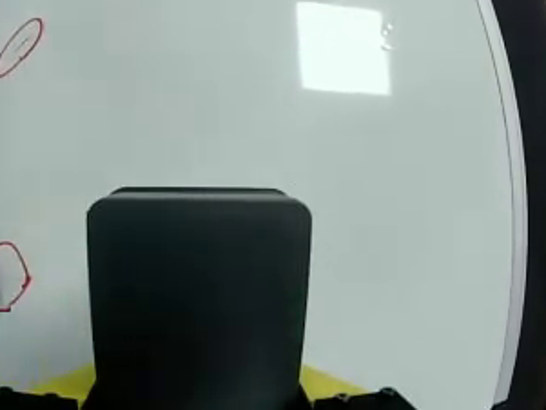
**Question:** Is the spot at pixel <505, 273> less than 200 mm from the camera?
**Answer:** No

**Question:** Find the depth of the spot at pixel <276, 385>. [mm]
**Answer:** 86

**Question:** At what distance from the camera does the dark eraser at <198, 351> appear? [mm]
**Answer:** 81

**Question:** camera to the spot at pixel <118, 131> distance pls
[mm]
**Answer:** 204

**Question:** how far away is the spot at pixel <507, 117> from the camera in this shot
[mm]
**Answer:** 245

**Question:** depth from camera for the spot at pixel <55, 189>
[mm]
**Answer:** 198

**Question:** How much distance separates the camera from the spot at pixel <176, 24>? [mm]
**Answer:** 207

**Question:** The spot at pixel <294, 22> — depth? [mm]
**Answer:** 218

